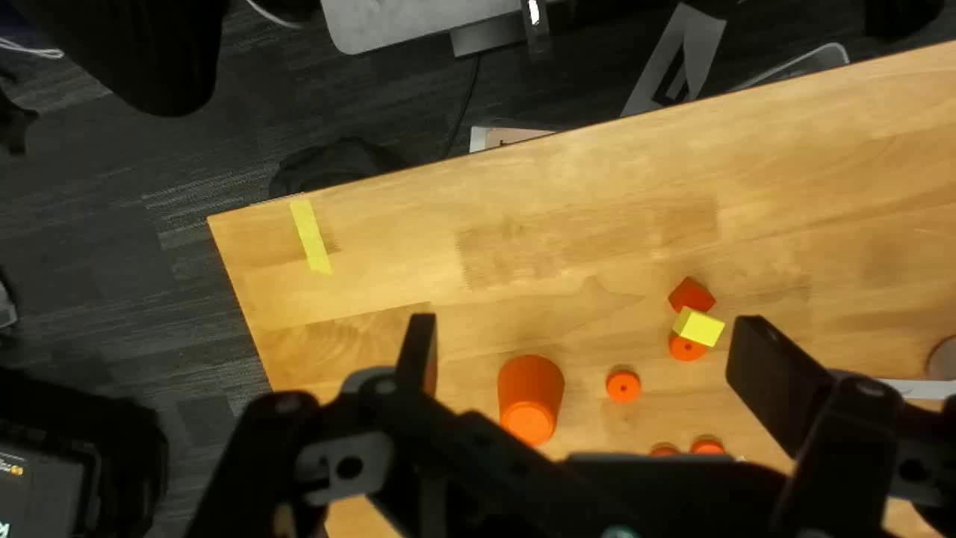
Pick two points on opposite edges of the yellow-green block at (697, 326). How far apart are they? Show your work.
Actual span ≈ 4.0 cm
Opposite edges: (678, 318), (718, 335)
Span in pixels = √((718 − 678)² + (335 − 318)²) = 43 px
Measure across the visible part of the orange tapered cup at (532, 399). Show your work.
Actual span ≈ 6.7 cm
Opposite edges: (498, 392), (560, 405)
Span in pixels = √((560 − 498)² + (405 − 392)²) = 63 px
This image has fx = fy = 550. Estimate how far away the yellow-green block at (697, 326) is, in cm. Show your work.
Distance from the camera = focal length × actual span ÷ span in pixels = 550 × 4.0 ÷ 43 = 51.2 cm
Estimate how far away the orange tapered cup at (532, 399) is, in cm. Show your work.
Distance from the camera = focal length × actual span ÷ span in pixels = 550 × 6.7 ÷ 63 = 58.5 cm
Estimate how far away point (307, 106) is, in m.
1.36
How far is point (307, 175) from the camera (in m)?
1.25
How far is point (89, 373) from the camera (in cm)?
173.6
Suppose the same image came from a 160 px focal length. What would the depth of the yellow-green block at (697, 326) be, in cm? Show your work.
Distance from the camera = focal length × actual span ÷ span in pixels = 160 × 4.0 ÷ 43 = 14.9 cm
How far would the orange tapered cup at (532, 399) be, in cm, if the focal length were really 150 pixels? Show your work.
Distance from the camera = focal length × actual span ÷ span in pixels = 150 × 6.7 ÷ 63 = 16.0 cm
